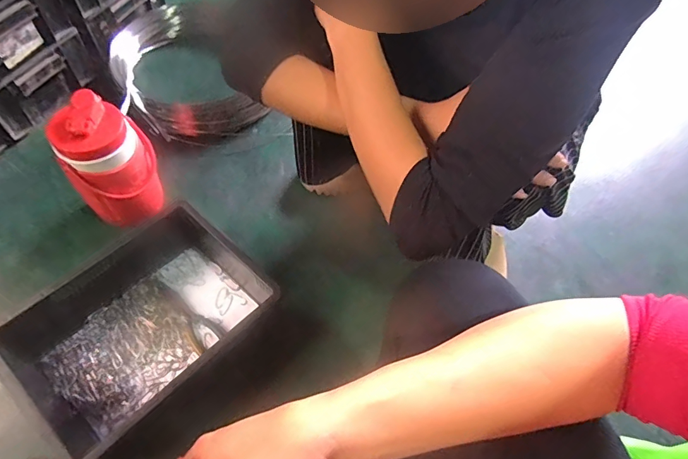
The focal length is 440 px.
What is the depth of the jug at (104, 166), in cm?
73.1
